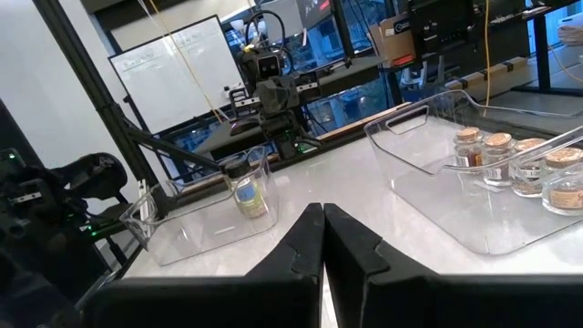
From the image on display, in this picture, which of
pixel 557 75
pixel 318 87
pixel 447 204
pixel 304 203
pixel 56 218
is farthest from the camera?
pixel 557 75

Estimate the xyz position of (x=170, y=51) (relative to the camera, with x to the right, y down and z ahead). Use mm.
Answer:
(-1104, -992, 2550)

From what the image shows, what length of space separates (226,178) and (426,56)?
7.616 ft

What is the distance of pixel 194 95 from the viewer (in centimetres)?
266.7

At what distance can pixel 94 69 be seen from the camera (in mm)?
640

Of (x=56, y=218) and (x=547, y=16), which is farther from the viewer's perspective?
(x=547, y=16)

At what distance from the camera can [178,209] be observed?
780 millimetres

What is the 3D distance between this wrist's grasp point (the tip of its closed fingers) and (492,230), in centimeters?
29.9

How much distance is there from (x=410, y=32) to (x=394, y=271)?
2.683 meters

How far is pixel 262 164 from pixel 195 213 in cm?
26.6

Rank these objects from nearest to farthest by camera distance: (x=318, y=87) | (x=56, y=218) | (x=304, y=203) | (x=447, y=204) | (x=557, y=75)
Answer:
(x=447, y=204) → (x=304, y=203) → (x=318, y=87) → (x=56, y=218) → (x=557, y=75)

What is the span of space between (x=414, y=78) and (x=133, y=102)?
2.512 m

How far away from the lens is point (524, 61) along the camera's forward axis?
310.6cm

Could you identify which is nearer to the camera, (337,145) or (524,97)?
(337,145)

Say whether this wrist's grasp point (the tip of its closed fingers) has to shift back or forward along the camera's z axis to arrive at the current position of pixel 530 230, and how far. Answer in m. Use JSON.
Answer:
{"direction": "forward", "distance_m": 0.193}

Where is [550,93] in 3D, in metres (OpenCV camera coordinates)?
(2.519, -0.718, 2.906)

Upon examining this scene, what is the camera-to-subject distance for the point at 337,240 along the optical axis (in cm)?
7.9

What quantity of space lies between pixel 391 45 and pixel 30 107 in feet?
10.360

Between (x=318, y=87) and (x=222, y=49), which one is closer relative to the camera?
(x=318, y=87)

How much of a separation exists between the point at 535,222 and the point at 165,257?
1.820 ft

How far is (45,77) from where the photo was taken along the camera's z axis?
2.599 meters

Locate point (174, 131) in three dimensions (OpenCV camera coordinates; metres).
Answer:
(-1.147, -0.315, 2.737)

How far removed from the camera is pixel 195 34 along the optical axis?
253.4 cm

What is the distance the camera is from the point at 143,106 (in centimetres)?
263.6

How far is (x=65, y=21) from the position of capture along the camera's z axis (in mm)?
596

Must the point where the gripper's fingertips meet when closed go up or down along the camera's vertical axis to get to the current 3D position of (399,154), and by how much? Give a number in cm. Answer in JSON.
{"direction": "up", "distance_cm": 4.1}

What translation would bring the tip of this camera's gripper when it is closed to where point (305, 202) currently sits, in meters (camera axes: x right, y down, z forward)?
(0.004, 0.050, 0.438)
